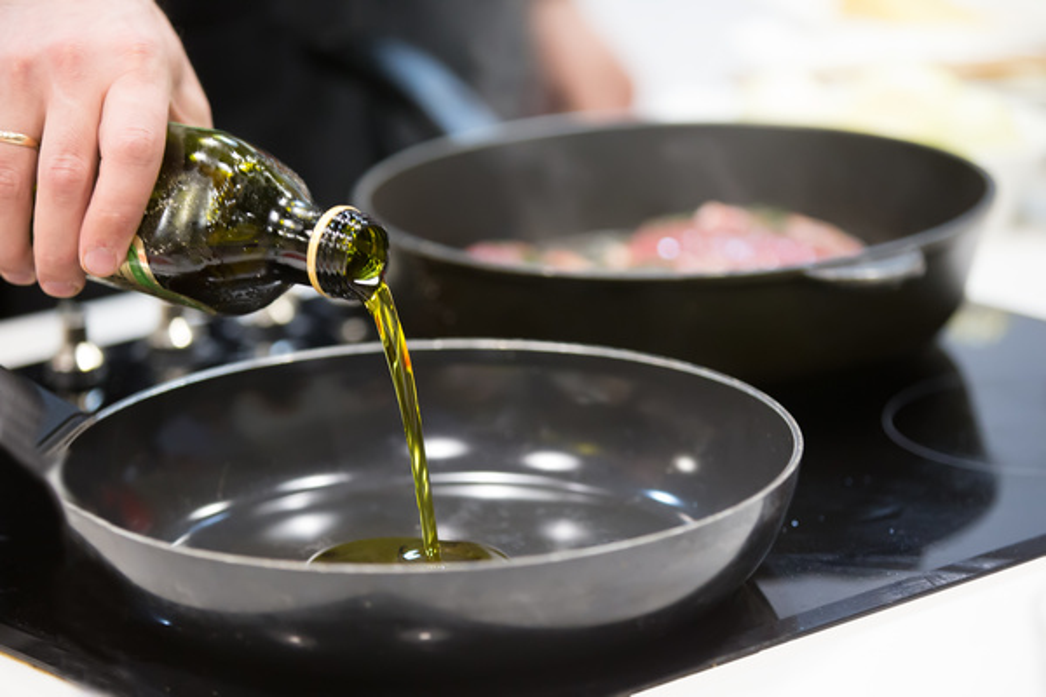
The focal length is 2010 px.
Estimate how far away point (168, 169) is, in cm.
74.3
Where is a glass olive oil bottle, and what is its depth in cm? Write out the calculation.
Position in the image: (244, 232)
Endpoints: (147, 211), (384, 260)
Size in pixels = √((384 − 147)² + (260 − 211)²) = 242 px
Actual size ≈ 8.9 cm
Distance from the camera = focal length × actual size ÷ size in pixels = 2010 × 8.9 ÷ 242 = 73.9 cm
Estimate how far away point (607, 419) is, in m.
0.809
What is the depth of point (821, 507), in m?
0.779
